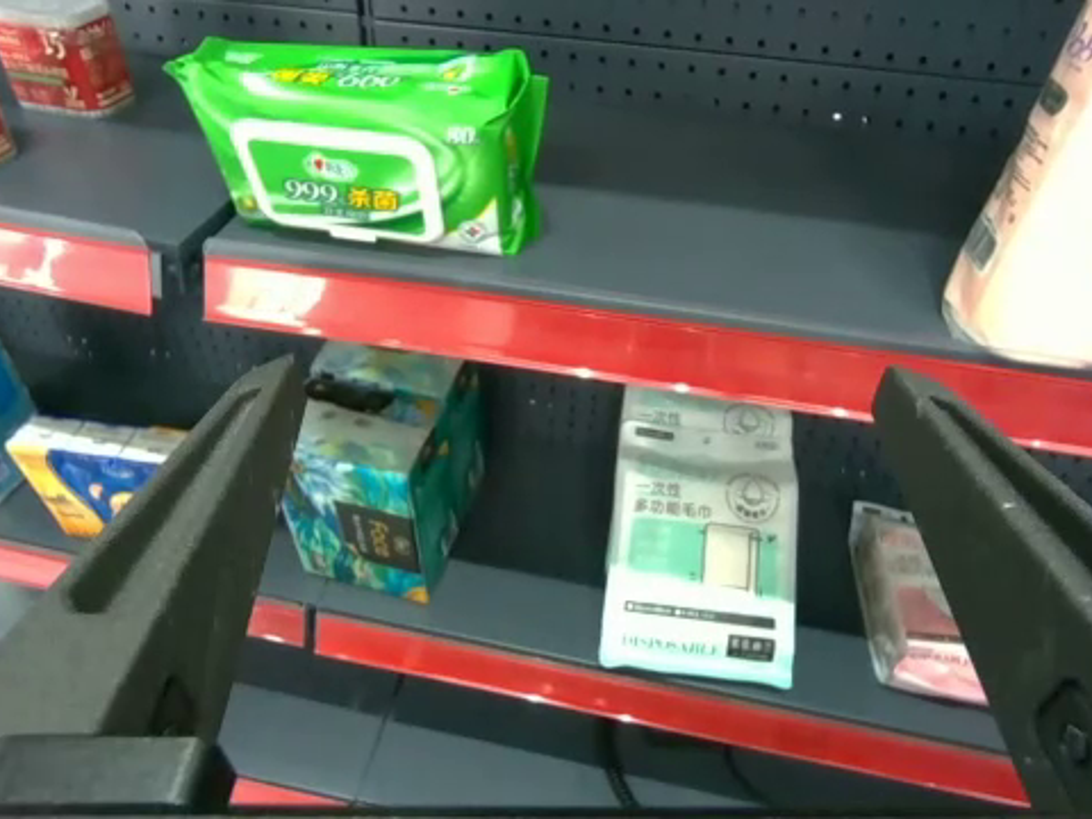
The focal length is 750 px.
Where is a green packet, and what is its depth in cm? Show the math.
Pixel: (374, 139)
Edge pixels: (209, 141), (534, 153)
Apparent size = sqrt((534 - 209)^2 + (153 - 141)^2) = 325 px
Actual size: about 17.4 cm
Distance = focal length * actual size / apparent size = 750 * 17.4 / 325 = 40.2 cm
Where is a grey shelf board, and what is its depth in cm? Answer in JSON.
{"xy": [112, 180], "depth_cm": 46.9}
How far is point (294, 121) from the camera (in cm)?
38.0
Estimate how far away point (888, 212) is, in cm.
50.8
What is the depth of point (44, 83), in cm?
53.0
